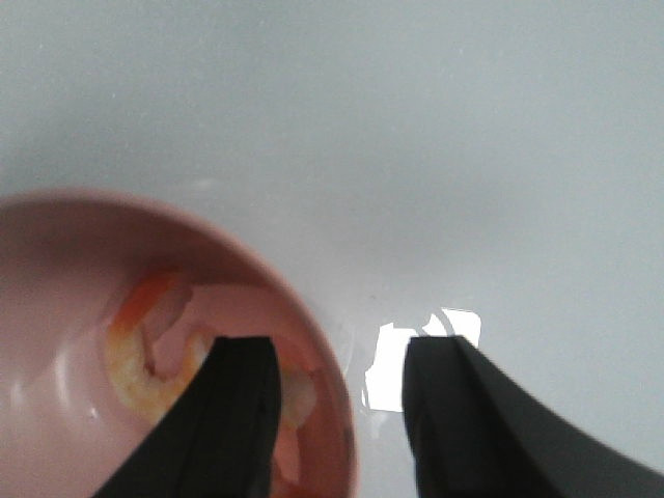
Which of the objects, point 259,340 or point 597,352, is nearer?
point 259,340

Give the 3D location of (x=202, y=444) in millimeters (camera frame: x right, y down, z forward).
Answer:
(-19, 32, 78)

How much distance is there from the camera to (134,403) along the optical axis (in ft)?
0.60

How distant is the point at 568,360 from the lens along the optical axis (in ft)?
0.62

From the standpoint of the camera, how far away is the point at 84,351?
0.18 m

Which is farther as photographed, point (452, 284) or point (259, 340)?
point (452, 284)

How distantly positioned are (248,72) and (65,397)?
13.2 cm

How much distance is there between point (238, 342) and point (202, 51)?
0.382 ft

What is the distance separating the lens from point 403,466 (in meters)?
0.20

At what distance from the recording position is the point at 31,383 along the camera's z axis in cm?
17.6

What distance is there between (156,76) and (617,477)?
175 mm

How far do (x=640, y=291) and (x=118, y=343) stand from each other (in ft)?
0.61

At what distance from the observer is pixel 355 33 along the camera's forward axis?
18.0 cm

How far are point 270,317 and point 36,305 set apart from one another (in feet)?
0.24

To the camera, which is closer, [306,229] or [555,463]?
[555,463]

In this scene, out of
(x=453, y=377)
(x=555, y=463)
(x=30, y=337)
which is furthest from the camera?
(x=30, y=337)

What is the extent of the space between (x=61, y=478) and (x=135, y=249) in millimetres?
89

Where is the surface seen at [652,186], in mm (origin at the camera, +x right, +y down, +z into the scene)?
(115, -18, 183)

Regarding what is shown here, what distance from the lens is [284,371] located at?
0.17m

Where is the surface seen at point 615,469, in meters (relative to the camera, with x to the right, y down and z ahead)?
(0.038, 0.031, 0.068)

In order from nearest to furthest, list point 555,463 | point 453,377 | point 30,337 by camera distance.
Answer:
point 555,463 → point 453,377 → point 30,337

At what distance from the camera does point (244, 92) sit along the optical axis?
18.1cm

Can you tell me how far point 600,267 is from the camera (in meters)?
0.19
